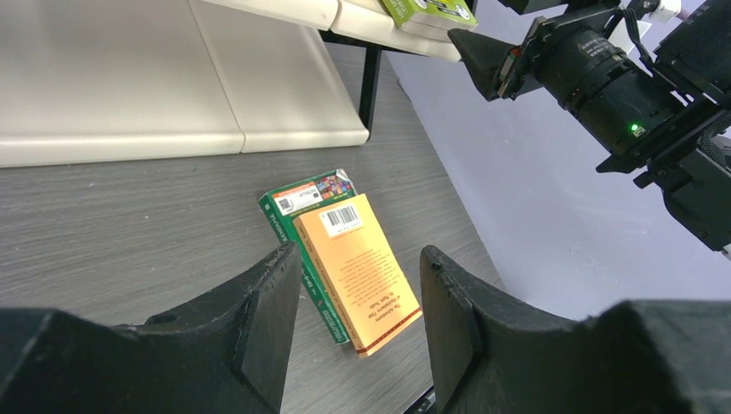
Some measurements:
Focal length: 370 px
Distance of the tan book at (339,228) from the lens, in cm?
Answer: Approx. 45.2 centimetres.
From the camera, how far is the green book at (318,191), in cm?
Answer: Approx. 48.3 centimetres.
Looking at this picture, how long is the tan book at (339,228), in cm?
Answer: Approx. 17.3 centimetres.
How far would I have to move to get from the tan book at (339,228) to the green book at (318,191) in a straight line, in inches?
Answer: Approx. 2.5 inches.
